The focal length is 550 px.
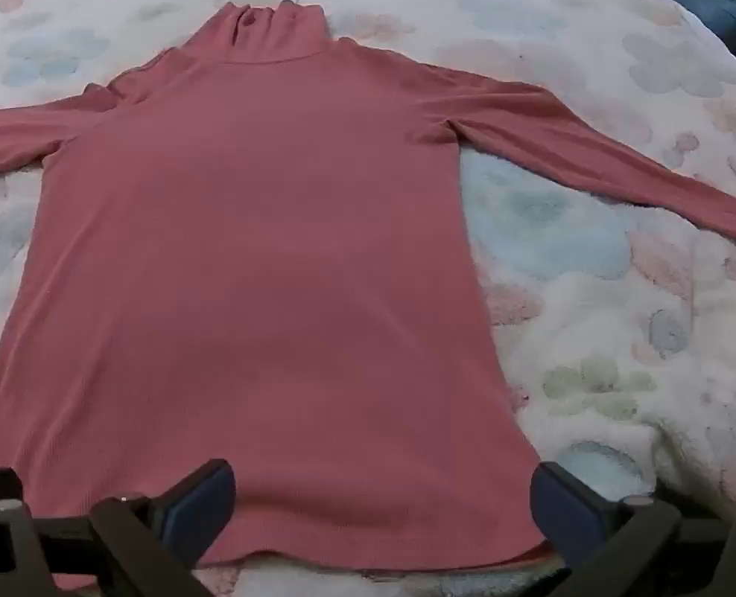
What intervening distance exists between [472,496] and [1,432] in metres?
0.28

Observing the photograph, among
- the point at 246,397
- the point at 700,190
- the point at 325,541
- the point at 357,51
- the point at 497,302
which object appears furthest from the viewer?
the point at 357,51

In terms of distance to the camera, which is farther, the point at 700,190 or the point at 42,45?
the point at 42,45

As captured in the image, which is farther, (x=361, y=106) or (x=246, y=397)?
(x=361, y=106)

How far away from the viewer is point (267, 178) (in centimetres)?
41.3

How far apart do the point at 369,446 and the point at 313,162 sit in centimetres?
23.2

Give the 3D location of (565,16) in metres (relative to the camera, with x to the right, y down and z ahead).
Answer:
(0.272, -0.402, 0.684)

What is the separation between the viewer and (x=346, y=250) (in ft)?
1.23

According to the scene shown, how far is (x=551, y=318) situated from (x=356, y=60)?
35.4cm

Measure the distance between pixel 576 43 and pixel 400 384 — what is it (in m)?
0.55

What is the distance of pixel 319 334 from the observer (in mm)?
333

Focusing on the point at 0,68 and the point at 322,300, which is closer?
the point at 322,300

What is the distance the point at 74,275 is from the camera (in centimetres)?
34.7

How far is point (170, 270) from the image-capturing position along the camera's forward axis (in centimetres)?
35.2

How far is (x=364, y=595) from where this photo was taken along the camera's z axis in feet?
0.82

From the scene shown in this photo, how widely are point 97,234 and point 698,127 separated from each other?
2.010 ft

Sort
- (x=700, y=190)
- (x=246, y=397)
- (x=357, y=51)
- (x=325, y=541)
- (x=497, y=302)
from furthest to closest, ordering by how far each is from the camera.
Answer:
(x=357, y=51), (x=700, y=190), (x=497, y=302), (x=246, y=397), (x=325, y=541)

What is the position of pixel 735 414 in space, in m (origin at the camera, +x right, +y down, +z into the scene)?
(0.236, 0.072, 0.300)

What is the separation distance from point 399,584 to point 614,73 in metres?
0.61

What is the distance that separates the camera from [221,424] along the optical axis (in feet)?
0.96

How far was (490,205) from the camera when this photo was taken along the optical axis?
0.43 meters

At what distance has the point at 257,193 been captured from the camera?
1.322 ft

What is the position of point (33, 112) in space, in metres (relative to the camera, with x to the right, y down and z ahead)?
(-0.344, -0.196, 0.480)
